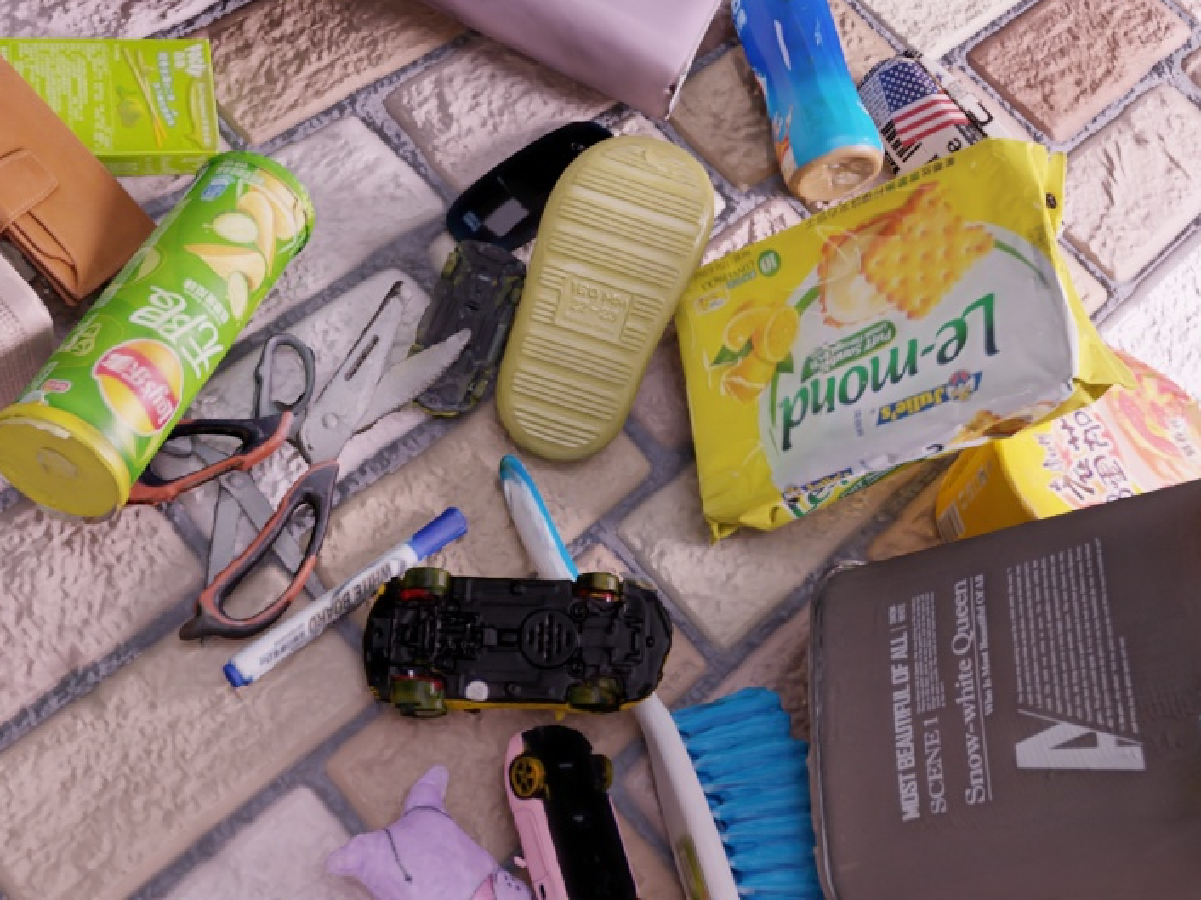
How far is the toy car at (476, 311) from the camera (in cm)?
87.9
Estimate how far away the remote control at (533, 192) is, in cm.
94.9
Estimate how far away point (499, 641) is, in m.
0.749
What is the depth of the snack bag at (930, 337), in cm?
84.6
